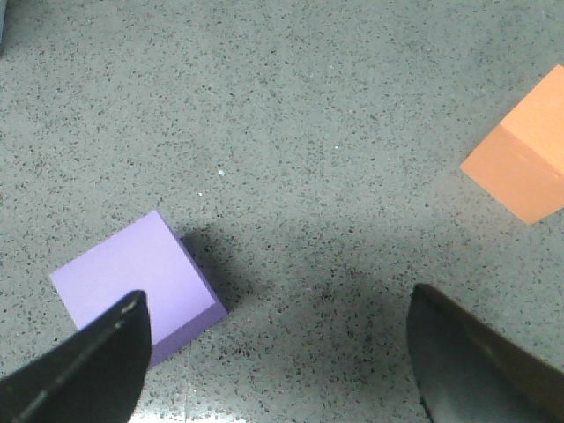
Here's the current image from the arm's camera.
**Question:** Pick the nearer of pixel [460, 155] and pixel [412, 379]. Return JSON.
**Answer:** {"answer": "pixel [412, 379]"}

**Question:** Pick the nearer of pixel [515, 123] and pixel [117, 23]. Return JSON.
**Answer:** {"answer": "pixel [515, 123]"}

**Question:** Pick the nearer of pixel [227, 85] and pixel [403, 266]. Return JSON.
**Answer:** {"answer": "pixel [403, 266]"}

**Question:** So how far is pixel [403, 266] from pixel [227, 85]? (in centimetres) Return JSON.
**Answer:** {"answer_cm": 18.1}

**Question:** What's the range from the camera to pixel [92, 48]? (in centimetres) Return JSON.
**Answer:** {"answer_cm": 33.5}

